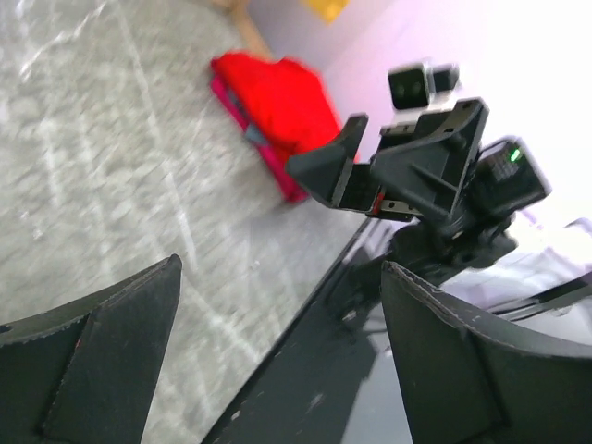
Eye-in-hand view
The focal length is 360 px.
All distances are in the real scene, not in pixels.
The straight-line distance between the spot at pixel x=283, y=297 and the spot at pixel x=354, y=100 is 49.3 centimeters.
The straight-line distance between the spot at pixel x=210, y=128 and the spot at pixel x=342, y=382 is 33.9 centimeters.
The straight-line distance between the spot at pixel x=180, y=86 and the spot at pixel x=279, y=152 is 14.6 centimeters.
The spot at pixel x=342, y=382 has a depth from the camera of 41.4 centimeters.
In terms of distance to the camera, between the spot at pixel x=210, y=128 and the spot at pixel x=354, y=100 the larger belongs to the spot at pixel x=354, y=100.
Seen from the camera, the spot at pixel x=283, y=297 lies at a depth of 40.6 centimeters.
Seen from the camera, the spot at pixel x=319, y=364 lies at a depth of 39.6 centimeters.
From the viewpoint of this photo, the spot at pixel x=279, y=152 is 48.7 centimeters away.
